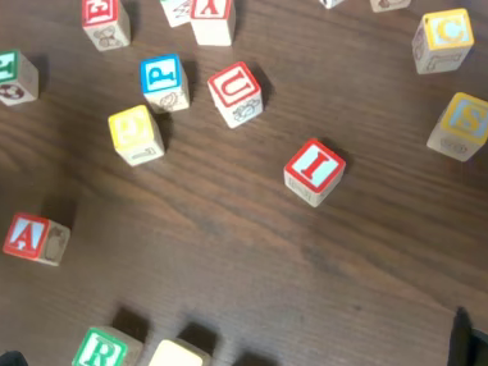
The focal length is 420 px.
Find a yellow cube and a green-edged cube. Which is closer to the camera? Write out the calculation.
Yellow cube: at (135, 129), depth ≈ 30.4 cm
Green-edged cube: at (109, 352), depth ≈ 26.8 cm
Comparison: 26.8 < 30.4
Closer to the camera: green-edged cube
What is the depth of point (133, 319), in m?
0.30
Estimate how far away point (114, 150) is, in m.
0.34
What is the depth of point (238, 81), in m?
0.30
